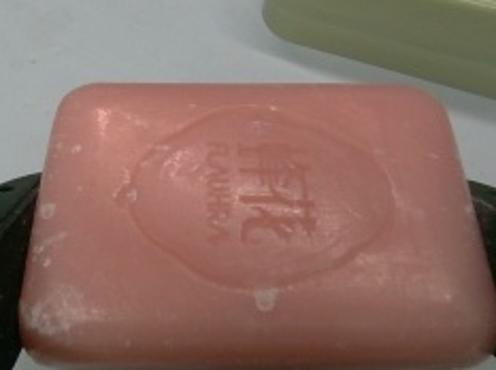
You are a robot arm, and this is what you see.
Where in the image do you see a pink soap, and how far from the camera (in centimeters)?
column 254, row 237, 7cm
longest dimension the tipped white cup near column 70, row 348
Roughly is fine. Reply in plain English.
The camera can't see the tipped white cup from here.
